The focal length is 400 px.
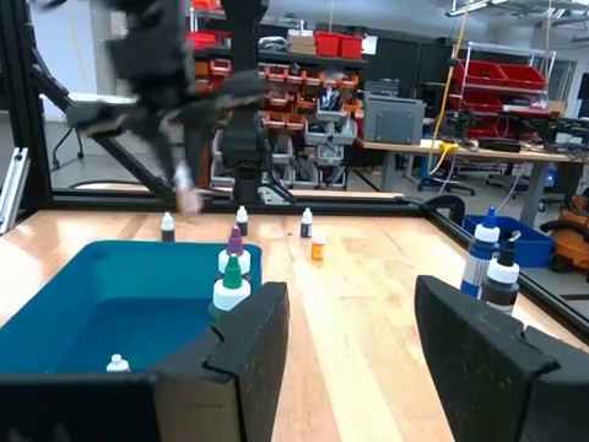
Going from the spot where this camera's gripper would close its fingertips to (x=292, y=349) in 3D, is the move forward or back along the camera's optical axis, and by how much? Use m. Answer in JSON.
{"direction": "forward", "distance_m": 0.278}

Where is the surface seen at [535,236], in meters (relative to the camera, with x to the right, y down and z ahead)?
(1.639, 0.105, 2.608)

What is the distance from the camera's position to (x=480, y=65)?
11.038ft

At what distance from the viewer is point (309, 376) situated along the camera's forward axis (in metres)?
0.35

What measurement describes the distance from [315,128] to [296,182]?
0.33 metres

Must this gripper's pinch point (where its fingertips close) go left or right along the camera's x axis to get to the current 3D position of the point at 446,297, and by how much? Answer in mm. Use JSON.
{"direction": "right", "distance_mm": 18}

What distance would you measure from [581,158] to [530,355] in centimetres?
316.3

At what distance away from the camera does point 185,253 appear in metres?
0.45

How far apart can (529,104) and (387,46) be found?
1467mm

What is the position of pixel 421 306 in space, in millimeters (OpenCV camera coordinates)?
(32, 21, 98)

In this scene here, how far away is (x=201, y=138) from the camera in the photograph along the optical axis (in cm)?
39.6

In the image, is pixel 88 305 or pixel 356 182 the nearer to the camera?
pixel 88 305

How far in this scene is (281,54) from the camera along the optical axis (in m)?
2.10

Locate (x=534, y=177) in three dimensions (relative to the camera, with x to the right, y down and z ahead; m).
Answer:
(1.725, -0.313, 2.761)

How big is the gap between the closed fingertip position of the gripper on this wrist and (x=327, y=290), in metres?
0.40

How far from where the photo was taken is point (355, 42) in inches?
81.75

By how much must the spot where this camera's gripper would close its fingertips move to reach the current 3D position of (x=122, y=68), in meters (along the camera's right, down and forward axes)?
(-0.162, -0.149, 0.236)

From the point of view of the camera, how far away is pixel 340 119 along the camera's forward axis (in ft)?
7.46

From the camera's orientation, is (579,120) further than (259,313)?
Yes

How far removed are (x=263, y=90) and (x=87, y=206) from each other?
19.00 inches

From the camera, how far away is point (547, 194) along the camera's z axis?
11.452ft

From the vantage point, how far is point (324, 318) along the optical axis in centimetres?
44.1

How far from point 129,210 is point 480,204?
10.986 feet

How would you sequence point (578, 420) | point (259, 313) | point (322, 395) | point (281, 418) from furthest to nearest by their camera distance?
point (322, 395) > point (281, 418) > point (259, 313) > point (578, 420)

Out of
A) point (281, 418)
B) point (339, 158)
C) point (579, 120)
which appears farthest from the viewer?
point (579, 120)

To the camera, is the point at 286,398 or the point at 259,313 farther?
the point at 286,398

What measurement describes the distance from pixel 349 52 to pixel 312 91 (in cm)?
27.9
